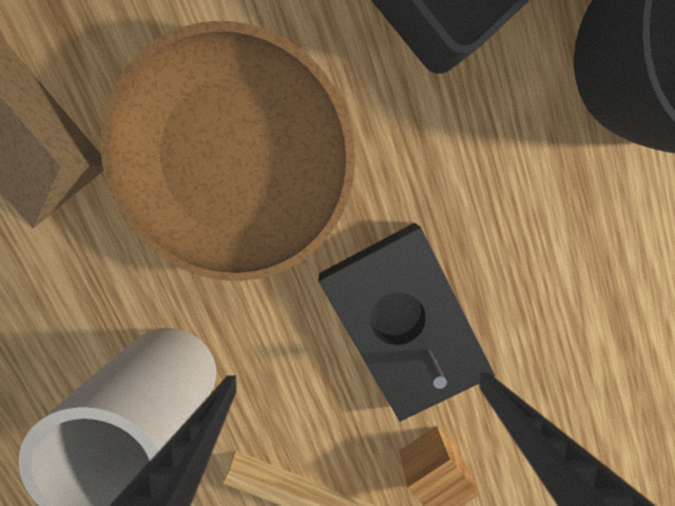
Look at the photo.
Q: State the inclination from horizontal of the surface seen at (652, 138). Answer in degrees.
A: 85
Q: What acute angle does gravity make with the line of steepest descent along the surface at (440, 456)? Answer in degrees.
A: 0
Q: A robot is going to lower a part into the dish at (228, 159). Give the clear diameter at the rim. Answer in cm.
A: 11.1
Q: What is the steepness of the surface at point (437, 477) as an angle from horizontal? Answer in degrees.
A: 1
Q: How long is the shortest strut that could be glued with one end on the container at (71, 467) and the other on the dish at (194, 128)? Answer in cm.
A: 4.3
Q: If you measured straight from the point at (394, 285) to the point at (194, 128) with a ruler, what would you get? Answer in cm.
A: 13.1
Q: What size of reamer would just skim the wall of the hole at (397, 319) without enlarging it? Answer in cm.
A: 3.0
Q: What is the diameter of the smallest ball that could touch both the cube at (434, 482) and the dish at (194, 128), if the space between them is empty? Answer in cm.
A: 13.6
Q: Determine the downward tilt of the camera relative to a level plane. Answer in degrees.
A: 77
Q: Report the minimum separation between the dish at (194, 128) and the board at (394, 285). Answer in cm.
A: 1.5
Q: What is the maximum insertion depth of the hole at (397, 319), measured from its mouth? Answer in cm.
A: 1.3
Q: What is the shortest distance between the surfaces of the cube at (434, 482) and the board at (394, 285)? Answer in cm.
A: 2.5
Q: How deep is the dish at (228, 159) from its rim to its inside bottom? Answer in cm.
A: 1.9
